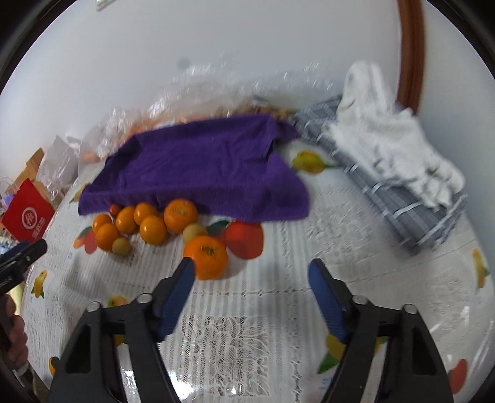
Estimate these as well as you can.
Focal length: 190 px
For the grey checked cloth seen at [410, 223], the stationary target, which direction must the purple towel seen at [224, 165] be moved horizontally in the image? Right
On the screen, which way vertically is the grey checked cloth seen at [410, 223] from the white towel seen at [387, 142]? Up or down? Down
Direction in the image for moving the purple towel seen at [224, 165] to the orange seen at [207, 251]? Answer up or down. Down
If the red fruit seen at [243, 238] is your reference, is the purple towel seen at [224, 165] up or down in this image? Up
Is the grey checked cloth seen at [410, 223] at a smaller or larger distance from the camera than the purple towel seen at [224, 165]? Say closer or farther. Closer
Horizontally, relative to the white towel seen at [387, 142], is the purple towel seen at [224, 165] left or right in the picture? Left
